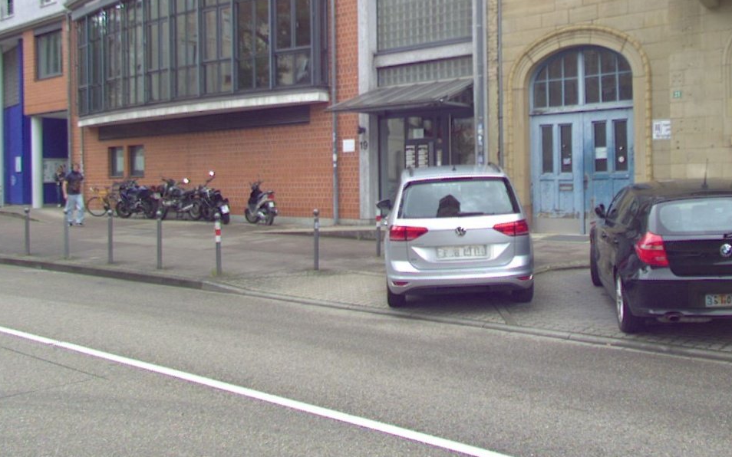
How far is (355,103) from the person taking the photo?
57.4 ft

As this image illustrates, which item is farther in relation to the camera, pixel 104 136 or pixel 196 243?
pixel 104 136

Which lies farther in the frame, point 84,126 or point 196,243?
point 84,126

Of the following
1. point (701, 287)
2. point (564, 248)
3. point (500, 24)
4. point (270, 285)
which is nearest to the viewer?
point (701, 287)

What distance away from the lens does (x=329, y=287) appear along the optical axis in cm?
1079

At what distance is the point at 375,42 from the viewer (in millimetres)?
18394

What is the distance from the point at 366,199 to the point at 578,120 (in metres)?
5.65

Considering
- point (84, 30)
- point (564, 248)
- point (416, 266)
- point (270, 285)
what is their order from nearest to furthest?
point (416, 266), point (270, 285), point (564, 248), point (84, 30)

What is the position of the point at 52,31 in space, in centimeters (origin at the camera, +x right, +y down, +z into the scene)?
(-1187, -728, 2889)

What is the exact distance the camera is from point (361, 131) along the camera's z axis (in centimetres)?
1825

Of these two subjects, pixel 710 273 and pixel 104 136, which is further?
pixel 104 136

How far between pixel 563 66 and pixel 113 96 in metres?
15.3

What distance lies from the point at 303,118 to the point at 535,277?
1220 centimetres

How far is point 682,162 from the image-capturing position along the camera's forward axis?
12926 millimetres

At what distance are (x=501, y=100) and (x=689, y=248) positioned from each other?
9342mm

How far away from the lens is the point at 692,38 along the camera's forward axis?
12644 mm

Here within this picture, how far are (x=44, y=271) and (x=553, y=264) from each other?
370 inches

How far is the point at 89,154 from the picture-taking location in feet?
89.7

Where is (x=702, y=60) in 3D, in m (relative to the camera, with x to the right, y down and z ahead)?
(5.68, -2.75, 12.57)

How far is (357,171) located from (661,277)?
1230 cm

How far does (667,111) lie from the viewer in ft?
44.0

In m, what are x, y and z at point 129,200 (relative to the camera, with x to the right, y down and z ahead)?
(-7.39, -0.87, 24.23)

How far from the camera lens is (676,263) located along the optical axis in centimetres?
674
